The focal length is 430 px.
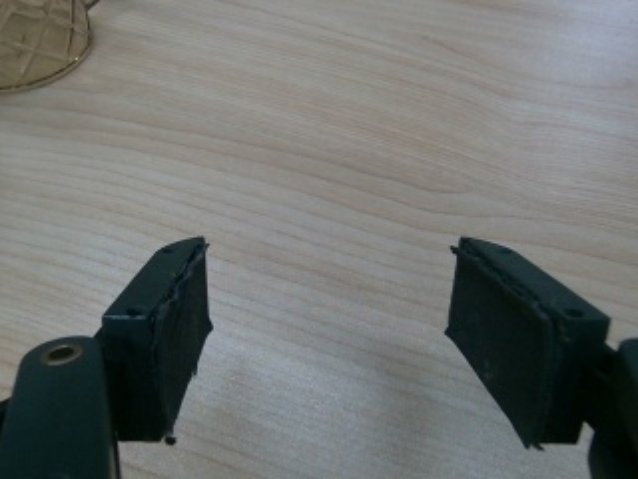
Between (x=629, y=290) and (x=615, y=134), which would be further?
(x=615, y=134)

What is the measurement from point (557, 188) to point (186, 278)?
0.149m

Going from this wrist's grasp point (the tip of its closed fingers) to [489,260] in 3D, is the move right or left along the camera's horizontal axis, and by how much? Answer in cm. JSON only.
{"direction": "right", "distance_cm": 3.2}

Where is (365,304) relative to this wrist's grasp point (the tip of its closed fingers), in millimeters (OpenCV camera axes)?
(13, 14, 28)

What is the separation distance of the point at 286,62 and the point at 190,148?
0.068m

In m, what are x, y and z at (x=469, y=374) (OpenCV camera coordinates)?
(0.044, 0.040, 0.130)

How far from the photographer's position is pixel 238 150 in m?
0.174

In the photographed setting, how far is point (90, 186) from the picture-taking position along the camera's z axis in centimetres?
16.0

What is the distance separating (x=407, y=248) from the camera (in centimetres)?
15.2

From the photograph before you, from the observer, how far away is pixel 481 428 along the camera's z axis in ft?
0.400

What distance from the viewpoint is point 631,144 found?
18.5 cm

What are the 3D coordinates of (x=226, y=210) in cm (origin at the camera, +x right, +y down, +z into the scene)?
(-3.4, -1.1, 15.7)

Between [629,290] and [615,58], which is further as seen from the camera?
[615,58]

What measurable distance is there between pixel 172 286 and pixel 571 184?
159 millimetres

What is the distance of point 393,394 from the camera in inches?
4.94

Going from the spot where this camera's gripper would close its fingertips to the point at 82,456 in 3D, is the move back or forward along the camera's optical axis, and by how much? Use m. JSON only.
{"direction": "back", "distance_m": 0.067}

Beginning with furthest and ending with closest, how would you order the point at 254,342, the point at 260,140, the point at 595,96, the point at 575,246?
1. the point at 595,96
2. the point at 260,140
3. the point at 575,246
4. the point at 254,342

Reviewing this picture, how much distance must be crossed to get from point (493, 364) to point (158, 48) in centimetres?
20.4

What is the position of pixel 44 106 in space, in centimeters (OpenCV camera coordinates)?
(-12.1, -5.9, 18.3)

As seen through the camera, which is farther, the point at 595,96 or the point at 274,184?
the point at 595,96

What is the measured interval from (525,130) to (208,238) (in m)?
0.138

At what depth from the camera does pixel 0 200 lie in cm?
15.5

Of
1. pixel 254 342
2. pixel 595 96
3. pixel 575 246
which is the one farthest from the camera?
pixel 595 96

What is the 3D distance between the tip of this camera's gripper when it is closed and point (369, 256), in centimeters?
4.0

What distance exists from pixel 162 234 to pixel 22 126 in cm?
8.9

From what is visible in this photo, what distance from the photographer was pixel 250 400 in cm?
12.2

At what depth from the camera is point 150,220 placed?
15.4cm
